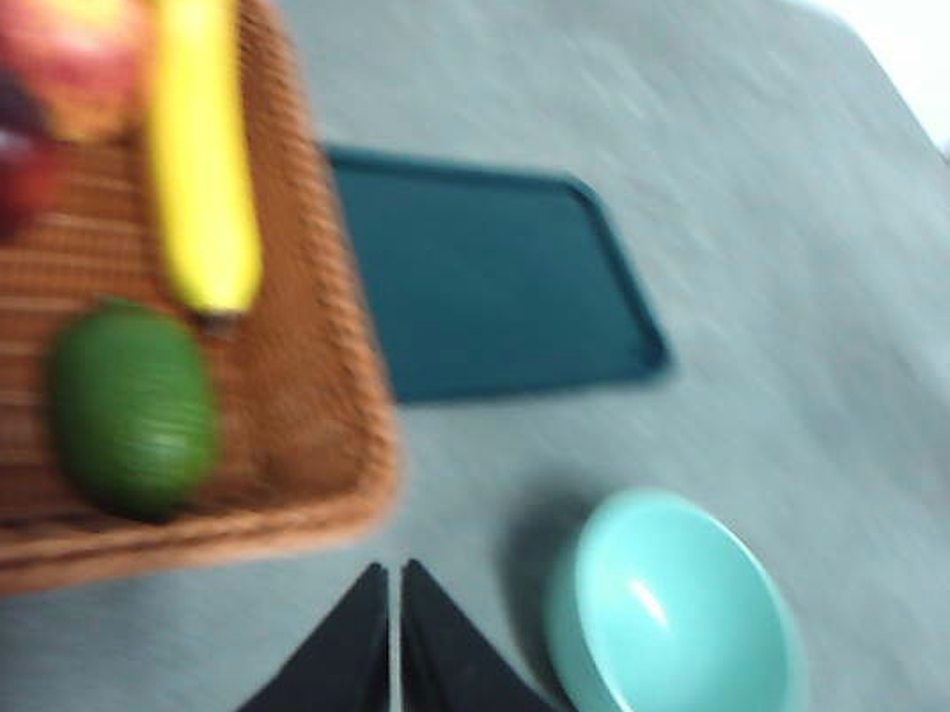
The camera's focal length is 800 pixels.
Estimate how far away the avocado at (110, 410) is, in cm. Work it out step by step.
True size ≈ 5.8 cm
Endpoints: (46, 410), (218, 410)
Size in pixels = 218 - 46 = 172 px
Distance = focal length · true size / size in pixels = 800 · 5.8 / 172 = 27.0 cm
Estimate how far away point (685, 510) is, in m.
0.38
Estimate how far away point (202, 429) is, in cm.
28.4
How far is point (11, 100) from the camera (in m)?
0.29
